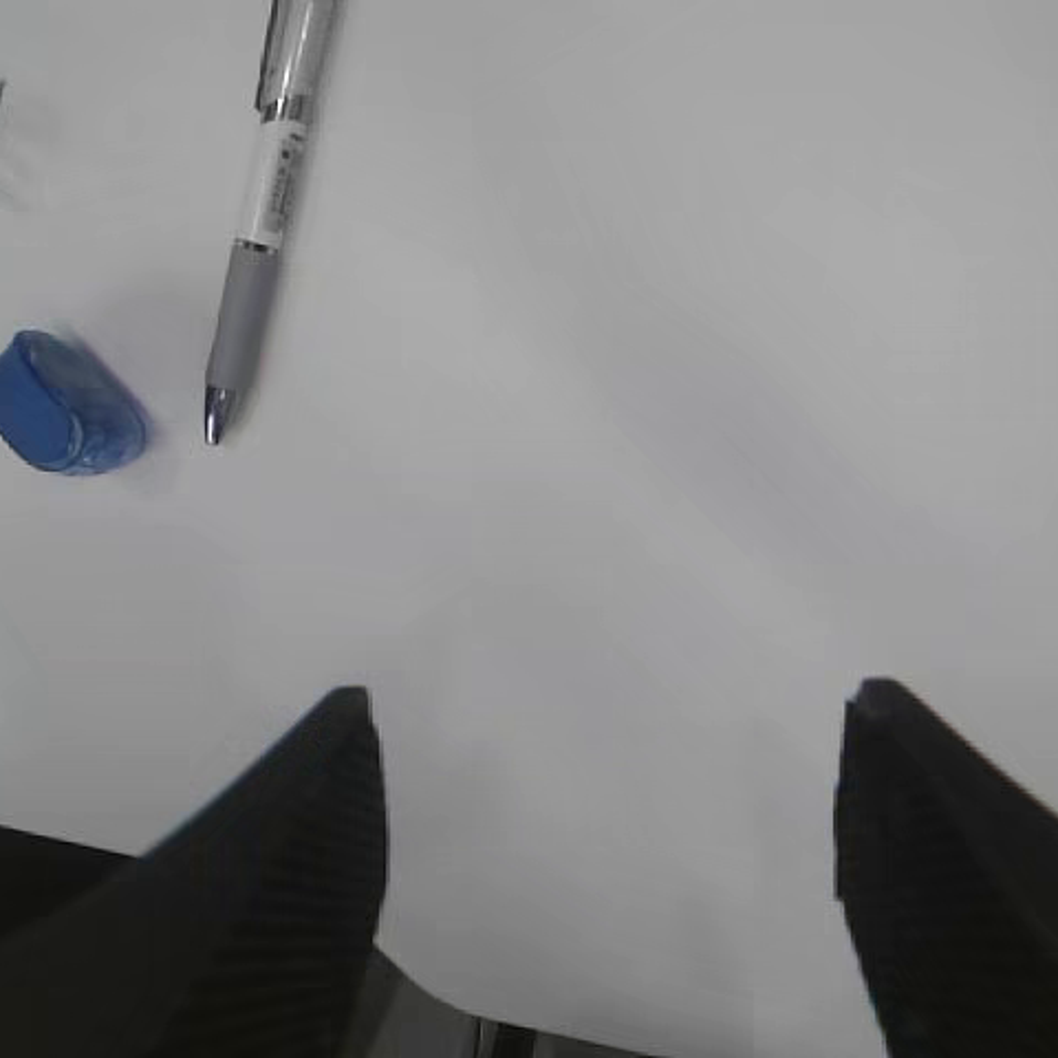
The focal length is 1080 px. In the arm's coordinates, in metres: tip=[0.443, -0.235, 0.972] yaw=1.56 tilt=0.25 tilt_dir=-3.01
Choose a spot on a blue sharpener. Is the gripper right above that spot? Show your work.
Blue sharpener: at (56, 404)
Going straight down, the gripper lands at: (618, 460)
Error right in the picture ~ -0.139 m
Error up in the picture ~ 0.018 m
Picture right, in the arm's axes = (cos(yaw), sin(yaw)) = (cos(1.56), sin(1.56)) = (0.011, 1.000)
Picture up, in the arm's axes = (-sin(yaw), cos(yaw)) = (-1.000, 0.011)
Move = error right * picture right + error up * picture up = -0.139 * (0.011, 1.000) + 0.018 * (-1.000, 0.011) = (-0.020, -0.139) m
New position = tip + move = (0.443, -0.235) + (-0.020, -0.139) = (0.423, -0.374) m
Distance to move = sqrt((-0.020)**2 + (-0.139)**2) = 0.140 m
Lined up (within 0.02 m)? 0.140 >= 0.02, so no
